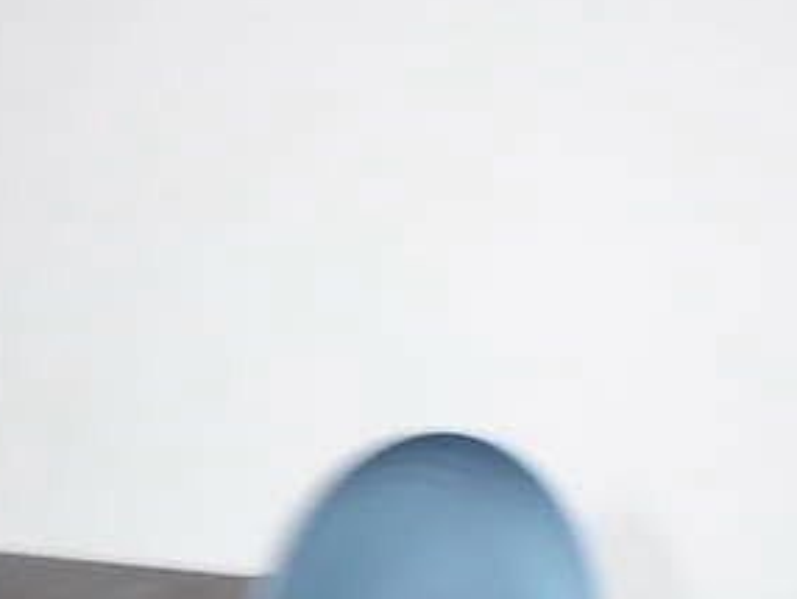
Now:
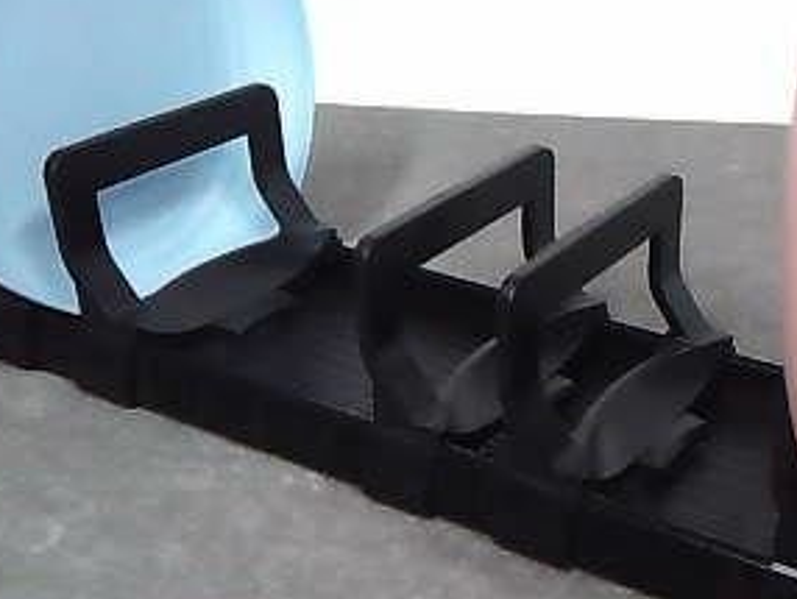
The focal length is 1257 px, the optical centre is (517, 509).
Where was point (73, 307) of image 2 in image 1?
out of view
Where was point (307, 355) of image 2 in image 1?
out of view
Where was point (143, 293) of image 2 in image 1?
out of view
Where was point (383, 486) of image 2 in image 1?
out of view
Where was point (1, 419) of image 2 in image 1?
out of view
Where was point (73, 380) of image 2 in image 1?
out of view
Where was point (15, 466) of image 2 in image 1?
out of view
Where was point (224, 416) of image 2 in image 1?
out of view
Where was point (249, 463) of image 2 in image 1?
out of view
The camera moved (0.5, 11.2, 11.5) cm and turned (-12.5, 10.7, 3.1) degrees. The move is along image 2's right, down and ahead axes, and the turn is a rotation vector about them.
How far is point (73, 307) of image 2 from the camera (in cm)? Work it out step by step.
Match in image 1: out of view, so can't triangulate
Estimated depth ≈ 41.1 cm
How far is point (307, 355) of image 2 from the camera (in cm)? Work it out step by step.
Match in image 1: out of view, so can't triangulate
Estimated depth ≈ 43.0 cm
